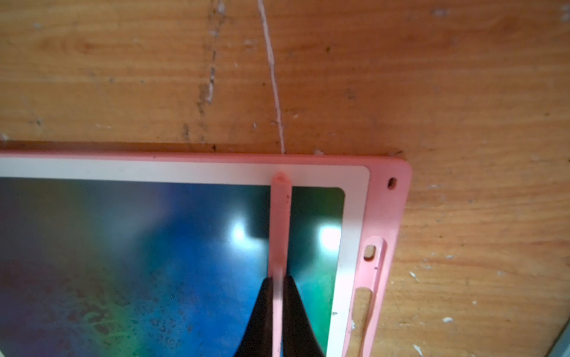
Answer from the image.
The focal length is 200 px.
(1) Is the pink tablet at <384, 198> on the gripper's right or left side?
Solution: From what I can see, right.
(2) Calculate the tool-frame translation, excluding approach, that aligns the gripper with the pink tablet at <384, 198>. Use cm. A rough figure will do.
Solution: Shift 4 cm right and 4 cm up.
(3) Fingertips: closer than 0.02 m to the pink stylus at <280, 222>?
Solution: No.
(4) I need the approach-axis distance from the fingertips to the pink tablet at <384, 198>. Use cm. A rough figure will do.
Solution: The pink tablet at <384, 198>: 1 cm.
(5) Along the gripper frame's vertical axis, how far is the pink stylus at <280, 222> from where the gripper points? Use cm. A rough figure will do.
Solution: You'd move 3 cm up.
